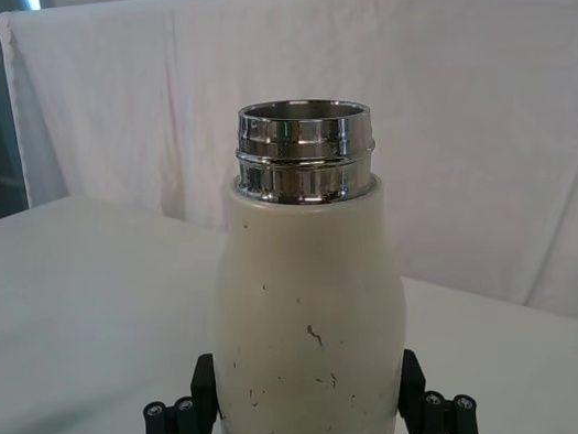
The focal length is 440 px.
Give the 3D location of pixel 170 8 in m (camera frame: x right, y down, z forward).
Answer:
(-0.167, -0.293, 0.610)

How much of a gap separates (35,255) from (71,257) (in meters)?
0.05

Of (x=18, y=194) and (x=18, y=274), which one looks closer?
(x=18, y=274)

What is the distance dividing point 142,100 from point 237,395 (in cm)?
64.1

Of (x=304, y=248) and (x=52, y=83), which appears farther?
(x=52, y=83)

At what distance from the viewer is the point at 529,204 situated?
17.06 inches

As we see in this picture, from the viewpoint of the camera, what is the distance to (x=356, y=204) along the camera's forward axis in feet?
0.40

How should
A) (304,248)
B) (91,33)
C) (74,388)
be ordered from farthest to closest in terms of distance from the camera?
(91,33) > (74,388) > (304,248)

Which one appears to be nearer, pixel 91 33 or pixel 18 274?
pixel 18 274

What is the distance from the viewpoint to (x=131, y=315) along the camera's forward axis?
423 mm

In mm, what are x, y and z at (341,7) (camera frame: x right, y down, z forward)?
(59, -233, 482)

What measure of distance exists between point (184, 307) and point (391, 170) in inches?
10.94

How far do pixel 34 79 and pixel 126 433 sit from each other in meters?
0.76

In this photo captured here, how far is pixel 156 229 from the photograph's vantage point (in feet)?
2.05

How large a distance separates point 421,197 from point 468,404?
371mm

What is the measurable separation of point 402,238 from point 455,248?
0.06m

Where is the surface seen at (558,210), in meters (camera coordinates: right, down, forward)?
(0.264, -0.006, 0.421)

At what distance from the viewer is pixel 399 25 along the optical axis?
455 millimetres

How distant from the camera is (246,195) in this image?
0.413ft

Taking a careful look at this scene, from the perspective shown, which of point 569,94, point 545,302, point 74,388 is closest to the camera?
point 74,388

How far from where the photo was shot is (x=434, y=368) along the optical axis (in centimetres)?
34.5

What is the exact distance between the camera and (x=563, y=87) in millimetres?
391

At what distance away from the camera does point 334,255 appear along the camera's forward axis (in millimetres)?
122
